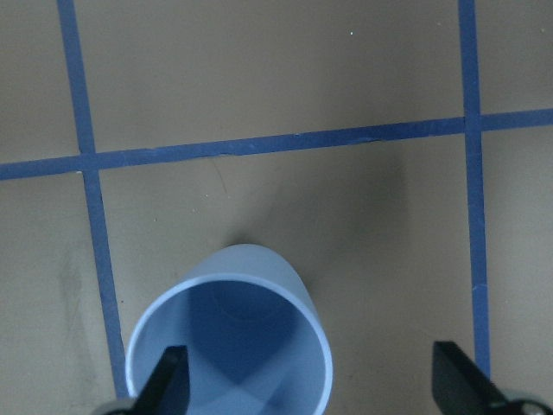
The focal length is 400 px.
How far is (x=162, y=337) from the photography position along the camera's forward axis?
0.602ft

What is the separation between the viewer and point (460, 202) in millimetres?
245

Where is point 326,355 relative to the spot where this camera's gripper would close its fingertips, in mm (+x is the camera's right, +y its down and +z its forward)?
(6, -3, -11)

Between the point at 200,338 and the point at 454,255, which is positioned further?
the point at 454,255

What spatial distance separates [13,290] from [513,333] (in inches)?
12.57

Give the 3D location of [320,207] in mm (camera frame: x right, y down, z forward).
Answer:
(26, 0, 245)

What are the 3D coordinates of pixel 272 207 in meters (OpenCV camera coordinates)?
(-0.003, 0.000, 0.246)

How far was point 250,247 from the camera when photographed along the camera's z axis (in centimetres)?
23.1

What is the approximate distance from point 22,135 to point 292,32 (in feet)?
0.566

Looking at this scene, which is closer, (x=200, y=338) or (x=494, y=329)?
(x=200, y=338)

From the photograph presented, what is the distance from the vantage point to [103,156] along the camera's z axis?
24.2 centimetres

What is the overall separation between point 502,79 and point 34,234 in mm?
298

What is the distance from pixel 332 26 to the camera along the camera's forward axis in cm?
23.2

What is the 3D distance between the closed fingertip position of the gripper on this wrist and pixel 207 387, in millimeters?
64

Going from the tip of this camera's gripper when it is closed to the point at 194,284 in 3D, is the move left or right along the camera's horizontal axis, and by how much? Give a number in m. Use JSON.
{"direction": "left", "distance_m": 0.042}

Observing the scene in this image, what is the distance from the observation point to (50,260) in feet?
0.824

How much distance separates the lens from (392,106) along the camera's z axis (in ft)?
0.779

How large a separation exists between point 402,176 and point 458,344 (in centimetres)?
11.4

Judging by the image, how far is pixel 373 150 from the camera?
241 millimetres

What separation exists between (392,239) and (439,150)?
60 mm

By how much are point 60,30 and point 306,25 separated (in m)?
0.143

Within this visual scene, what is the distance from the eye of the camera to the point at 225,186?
0.244 m

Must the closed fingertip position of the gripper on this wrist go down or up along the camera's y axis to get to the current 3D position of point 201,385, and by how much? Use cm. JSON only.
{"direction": "down", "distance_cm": 2.8}

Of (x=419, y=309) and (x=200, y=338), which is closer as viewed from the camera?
(x=200, y=338)

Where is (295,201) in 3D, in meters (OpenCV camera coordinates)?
(0.011, -0.004, 0.245)
